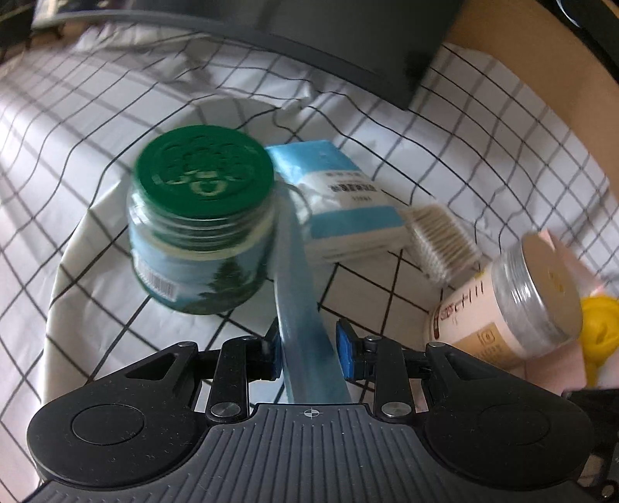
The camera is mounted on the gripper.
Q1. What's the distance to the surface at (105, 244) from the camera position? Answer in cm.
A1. 14.9 centimetres.

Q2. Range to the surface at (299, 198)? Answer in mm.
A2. 187 millimetres.

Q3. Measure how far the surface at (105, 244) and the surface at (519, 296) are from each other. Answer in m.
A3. 0.240 metres.

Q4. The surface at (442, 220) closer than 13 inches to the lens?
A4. Yes.

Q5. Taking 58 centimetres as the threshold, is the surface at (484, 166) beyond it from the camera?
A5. No.

